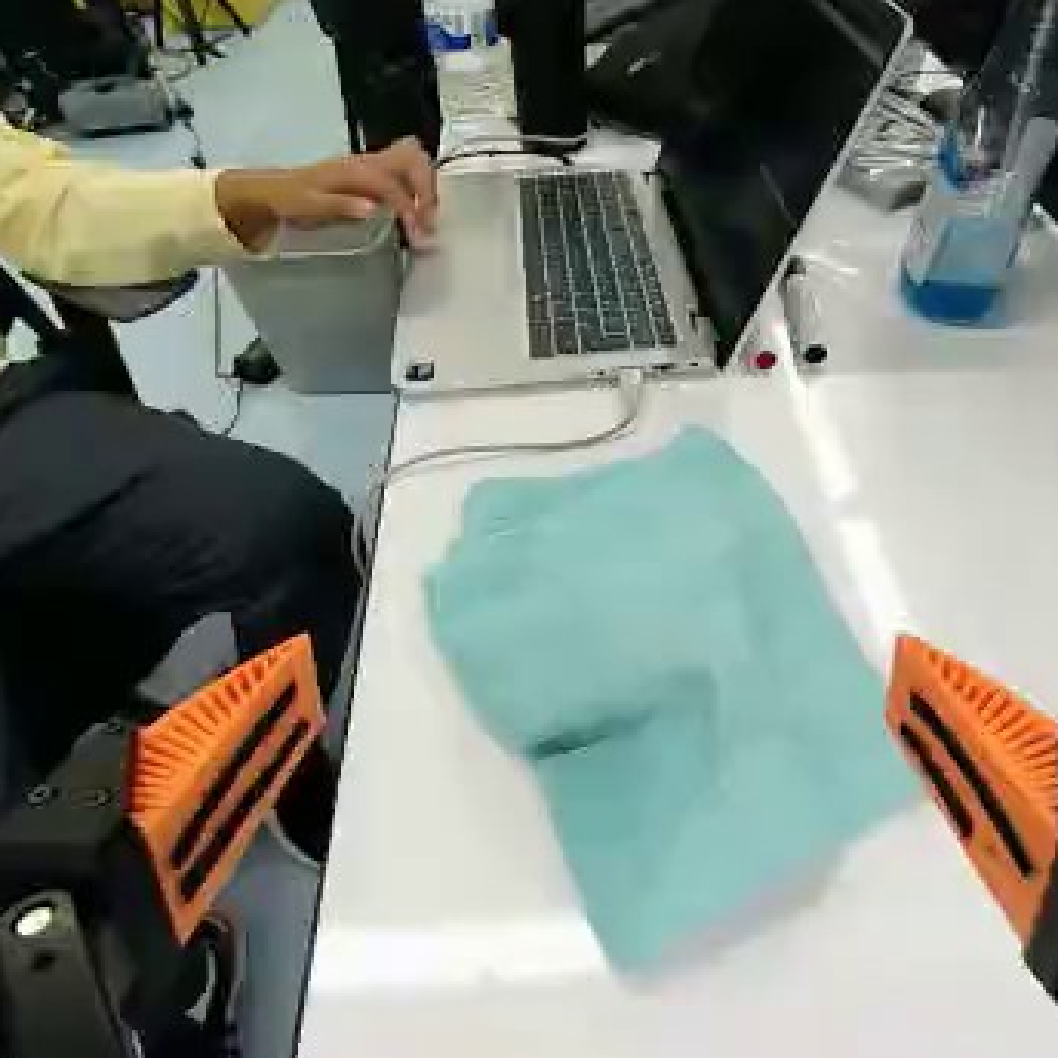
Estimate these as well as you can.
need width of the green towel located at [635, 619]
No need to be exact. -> 17 centimeters
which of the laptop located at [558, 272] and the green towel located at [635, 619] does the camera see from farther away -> the laptop
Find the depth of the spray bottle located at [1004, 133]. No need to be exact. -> 46 centimeters
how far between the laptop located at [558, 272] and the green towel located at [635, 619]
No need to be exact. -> 33 centimeters
